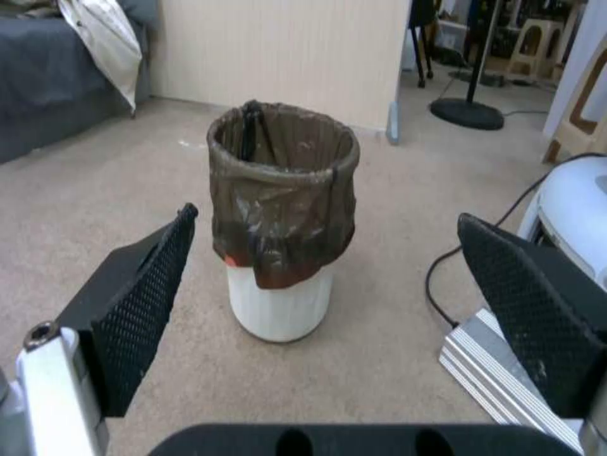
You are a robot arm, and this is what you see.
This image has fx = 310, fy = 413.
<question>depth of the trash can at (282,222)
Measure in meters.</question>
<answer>0.427 m</answer>
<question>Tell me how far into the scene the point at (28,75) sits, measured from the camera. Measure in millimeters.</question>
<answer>911 mm</answer>
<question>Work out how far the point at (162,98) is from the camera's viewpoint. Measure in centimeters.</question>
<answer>150.5 cm</answer>
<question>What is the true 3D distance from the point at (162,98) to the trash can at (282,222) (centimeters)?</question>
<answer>135.3 cm</answer>
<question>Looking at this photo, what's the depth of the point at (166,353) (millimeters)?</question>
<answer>480 mm</answer>
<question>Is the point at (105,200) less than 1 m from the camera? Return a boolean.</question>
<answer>true</answer>
